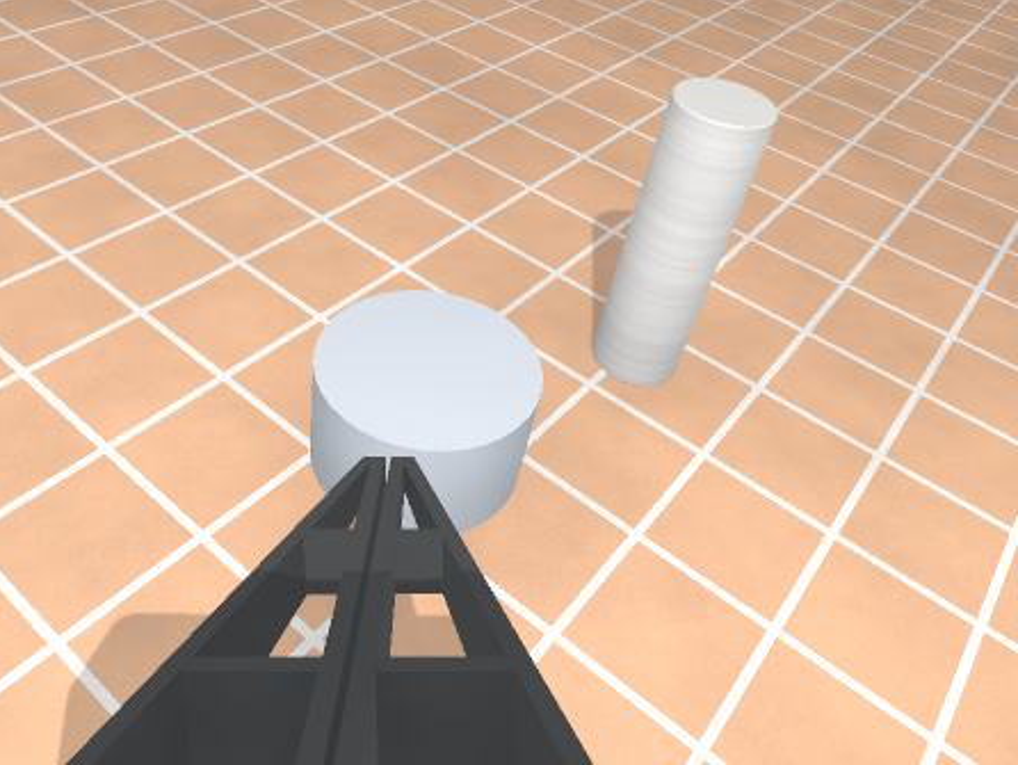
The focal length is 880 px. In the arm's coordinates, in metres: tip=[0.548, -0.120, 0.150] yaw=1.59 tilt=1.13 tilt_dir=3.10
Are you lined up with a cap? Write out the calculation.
Cap: at (425, 398)
Spot straight below the gripper: (364, 670)
Gap right in the picture: about 0.009 m
Gap up in the picture: about 0.049 m
Picture right, in the arm's axes = (cos(yaw), sin(yaw)) = (cos(1.59), sin(1.59)) = (-0.019, 1.000)
Picture up, in the arm's axes = (-sin(yaw), cos(yaw)) = (-1.000, -0.019)
Move = gap right * picture right + gap up * picture up = 0.009 * (-0.019, 1.000) + 0.049 * (-1.000, -0.019) = (-0.049, 0.008) m
Target = tip + move = (0.548, -0.120) + (-0.049, 0.008) = (0.499, -0.112) m
Length of the move = sqrt((-0.049)^2 + 0.008^2) = 0.050 m
Lined up (within 0.02 m)? 0.050 >= 0.02, so no
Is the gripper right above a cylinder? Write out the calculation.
Cylinder: at (681, 224)
Spot straight below the gripper: (364, 670)
Gap right in the picture: about 0.071 m
Gap up in the picture: about 0.094 m
Picture right, in the arm's axes = (cos(yaw), sin(yaw)) = (cos(1.59), sin(1.59)) = (-0.019, 1.000)
Picture up, in the arm's axes = (-sin(yaw), cos(yaw)) = (-1.000, -0.019)
Move = gap right * picture right + gap up * picture up = 0.071 * (-0.019, 1.000) + 0.094 * (-1.000, -0.019) = (-0.095, 0.069) m
Target = tip + move = (0.548, -0.120) + (-0.095, 0.069) = (0.453, -0.051) m
Length of the move = sqrt((-0.095)^2 + 0.069^2) = 0.117 m
Lined up (within 0.02 m)? 0.117 >= 0.02, so no
